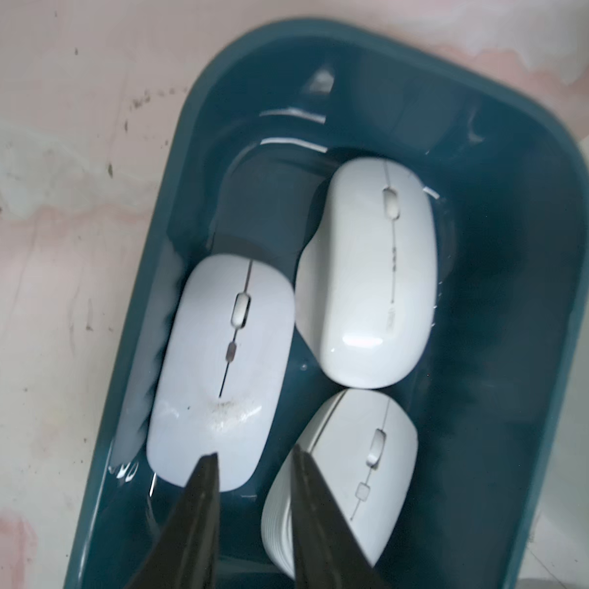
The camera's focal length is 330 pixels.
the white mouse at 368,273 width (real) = 68 millimetres
